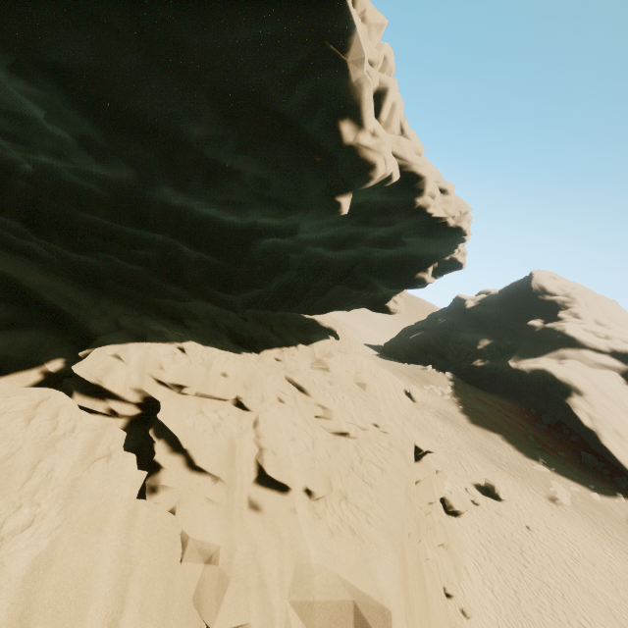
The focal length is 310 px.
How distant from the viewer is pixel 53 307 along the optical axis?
9.25m

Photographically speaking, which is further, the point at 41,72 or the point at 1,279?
the point at 1,279

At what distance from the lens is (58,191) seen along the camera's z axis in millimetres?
7766

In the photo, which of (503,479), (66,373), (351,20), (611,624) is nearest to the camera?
(351,20)

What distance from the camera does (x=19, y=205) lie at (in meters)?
8.28

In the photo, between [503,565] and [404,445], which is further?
[503,565]

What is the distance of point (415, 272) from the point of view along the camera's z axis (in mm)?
15641

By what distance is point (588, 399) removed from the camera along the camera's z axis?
29109 millimetres

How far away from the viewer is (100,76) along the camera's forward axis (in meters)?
4.69

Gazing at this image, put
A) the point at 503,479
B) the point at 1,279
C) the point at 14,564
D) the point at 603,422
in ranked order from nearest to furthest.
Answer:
the point at 14,564 < the point at 1,279 < the point at 503,479 < the point at 603,422

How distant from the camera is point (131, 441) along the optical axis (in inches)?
276

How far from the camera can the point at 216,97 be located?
525 centimetres

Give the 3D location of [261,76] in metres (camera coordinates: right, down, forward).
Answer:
(-0.84, -3.82, 5.04)

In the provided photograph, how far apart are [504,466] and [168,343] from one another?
27.4 metres

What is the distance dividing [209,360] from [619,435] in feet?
112

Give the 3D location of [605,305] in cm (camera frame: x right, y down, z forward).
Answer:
(4163, -119, 4478)

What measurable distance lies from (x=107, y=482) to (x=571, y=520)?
28.5 metres

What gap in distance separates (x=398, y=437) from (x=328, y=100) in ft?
35.0

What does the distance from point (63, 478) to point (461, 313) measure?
5930 centimetres

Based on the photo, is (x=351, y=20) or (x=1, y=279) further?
(x=1, y=279)

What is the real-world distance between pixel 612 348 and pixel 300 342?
3920 cm

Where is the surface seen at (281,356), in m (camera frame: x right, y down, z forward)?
(-1.55, 2.02, 14.84)

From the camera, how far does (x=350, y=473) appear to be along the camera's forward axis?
830 centimetres
